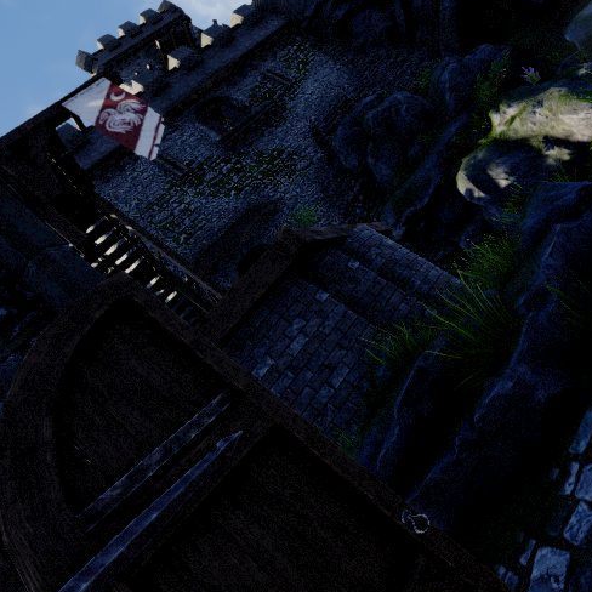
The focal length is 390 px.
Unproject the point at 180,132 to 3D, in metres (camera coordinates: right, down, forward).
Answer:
(-6.72, -9.57, 22.32)

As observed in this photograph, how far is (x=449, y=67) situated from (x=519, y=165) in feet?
28.4

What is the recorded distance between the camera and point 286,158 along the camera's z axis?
21026 millimetres

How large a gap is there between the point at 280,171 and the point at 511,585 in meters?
20.0

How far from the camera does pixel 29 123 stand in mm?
7833

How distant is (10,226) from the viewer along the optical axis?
345 cm

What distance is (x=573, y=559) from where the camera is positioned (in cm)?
240

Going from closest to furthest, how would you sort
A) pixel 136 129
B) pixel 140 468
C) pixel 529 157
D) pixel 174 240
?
pixel 140 468 < pixel 136 129 < pixel 529 157 < pixel 174 240

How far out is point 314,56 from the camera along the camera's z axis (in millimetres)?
24811

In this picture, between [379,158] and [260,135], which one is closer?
[379,158]

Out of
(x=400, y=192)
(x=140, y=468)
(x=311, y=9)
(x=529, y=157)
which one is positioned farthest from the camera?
(x=311, y=9)

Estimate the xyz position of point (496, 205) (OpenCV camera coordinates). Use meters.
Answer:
(5.31, -2.40, 9.94)

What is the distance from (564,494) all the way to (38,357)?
354 cm

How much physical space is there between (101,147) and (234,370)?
923 inches

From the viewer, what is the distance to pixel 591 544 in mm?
2330

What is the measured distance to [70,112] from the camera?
8290 millimetres

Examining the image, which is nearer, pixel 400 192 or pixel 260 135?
pixel 400 192

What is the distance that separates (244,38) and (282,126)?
8706 millimetres

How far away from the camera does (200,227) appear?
19326 mm

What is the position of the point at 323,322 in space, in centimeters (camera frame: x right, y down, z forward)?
(43, 38, 595)

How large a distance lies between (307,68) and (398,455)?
1037 inches

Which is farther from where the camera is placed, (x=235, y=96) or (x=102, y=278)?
(x=235, y=96)

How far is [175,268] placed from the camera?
18.4m
